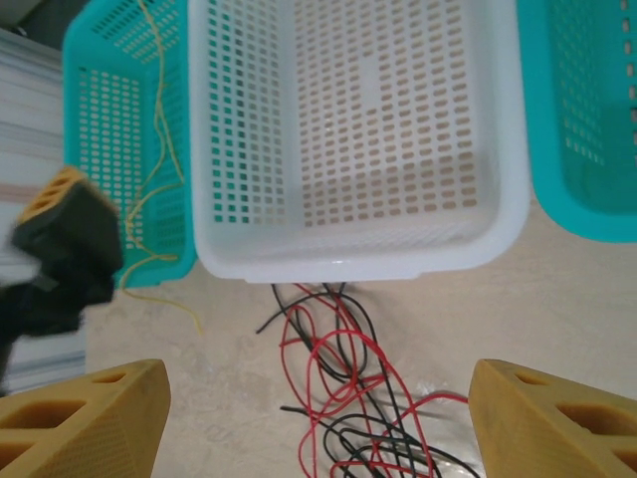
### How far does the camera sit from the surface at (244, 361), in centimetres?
Close to 45.5 centimetres.

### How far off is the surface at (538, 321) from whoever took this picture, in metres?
I'd estimate 0.283 metres.

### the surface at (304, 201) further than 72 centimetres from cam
No

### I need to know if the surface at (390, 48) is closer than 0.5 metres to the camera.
Yes

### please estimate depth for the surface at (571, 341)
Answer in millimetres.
Roughly 271 millimetres.

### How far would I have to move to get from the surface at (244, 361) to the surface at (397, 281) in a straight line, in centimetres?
My estimate is 21.7 centimetres.

